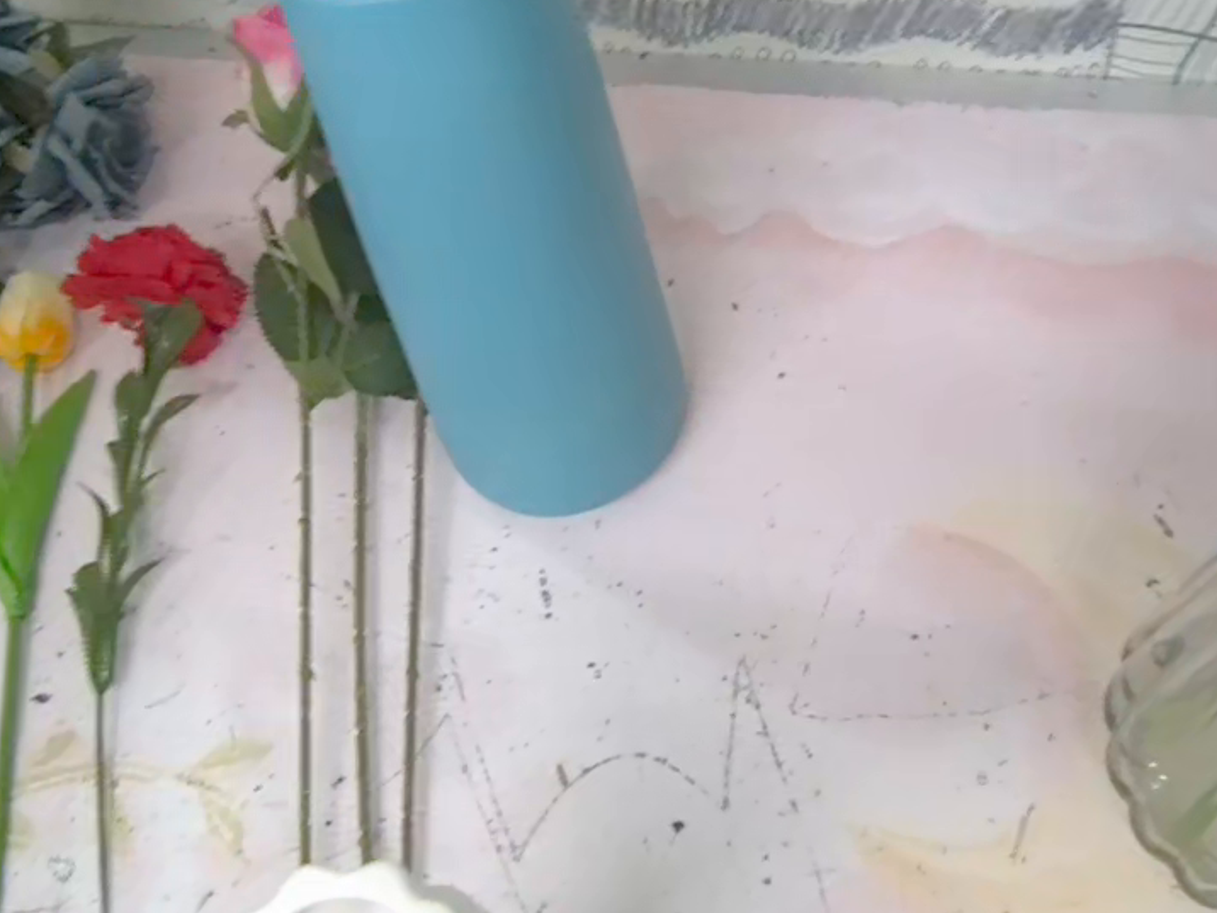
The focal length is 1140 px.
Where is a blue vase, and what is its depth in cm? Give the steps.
Location: (481, 191)
Edge pixels: (354, 214), (615, 127)
Size in the image = √((615 - 354)² + (214 - 127)²) = 275 px
Physical size ≈ 7.8 cm
Distance = focal length × physical size / size in the image = 1140 × 7.8 / 275 = 32.3 cm
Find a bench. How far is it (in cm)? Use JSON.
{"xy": [937, 635], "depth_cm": 39.6}
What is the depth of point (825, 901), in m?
0.361
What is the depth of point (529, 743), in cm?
40.3
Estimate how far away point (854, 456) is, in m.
0.437
